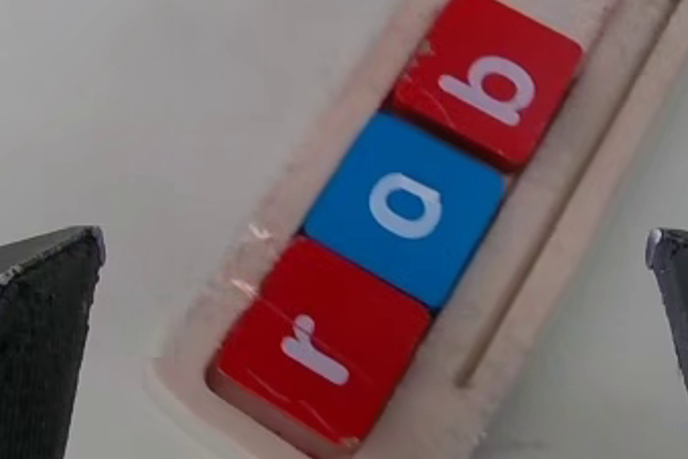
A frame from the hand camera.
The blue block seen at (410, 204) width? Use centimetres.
Approximately 3.1 cm
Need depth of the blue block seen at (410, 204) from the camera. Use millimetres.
Approximately 158 mm
